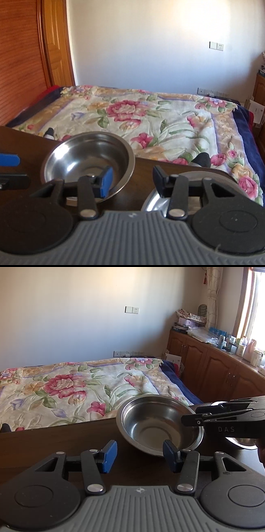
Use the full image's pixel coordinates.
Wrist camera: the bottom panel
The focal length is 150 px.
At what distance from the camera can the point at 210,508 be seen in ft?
0.134

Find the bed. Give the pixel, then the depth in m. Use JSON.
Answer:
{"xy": [58, 387], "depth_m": 0.813}

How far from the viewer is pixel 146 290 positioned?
1514 millimetres

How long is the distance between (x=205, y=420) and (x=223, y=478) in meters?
0.118

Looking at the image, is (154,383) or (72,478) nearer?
(72,478)

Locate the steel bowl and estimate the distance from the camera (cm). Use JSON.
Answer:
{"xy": [159, 423], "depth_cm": 23.3}

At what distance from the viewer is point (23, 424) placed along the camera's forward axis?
0.544 m

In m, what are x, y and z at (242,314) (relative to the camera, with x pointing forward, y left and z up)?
(1.146, -1.192, 0.985)

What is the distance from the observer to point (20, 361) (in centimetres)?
148.0

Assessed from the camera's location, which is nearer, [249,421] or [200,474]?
[249,421]

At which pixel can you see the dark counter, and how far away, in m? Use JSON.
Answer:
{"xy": [37, 450], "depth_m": 0.188}

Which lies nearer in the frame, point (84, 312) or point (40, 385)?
point (40, 385)

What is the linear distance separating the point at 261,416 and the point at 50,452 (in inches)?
10.77

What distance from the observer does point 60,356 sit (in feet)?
5.473

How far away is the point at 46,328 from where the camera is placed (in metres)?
1.410

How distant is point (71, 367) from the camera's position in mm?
1042

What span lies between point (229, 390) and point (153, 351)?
1213mm

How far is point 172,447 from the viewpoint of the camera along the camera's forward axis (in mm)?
114

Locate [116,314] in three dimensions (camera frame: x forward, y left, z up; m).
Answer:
(1.605, 0.206, 1.028)

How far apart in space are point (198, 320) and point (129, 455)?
1936 mm
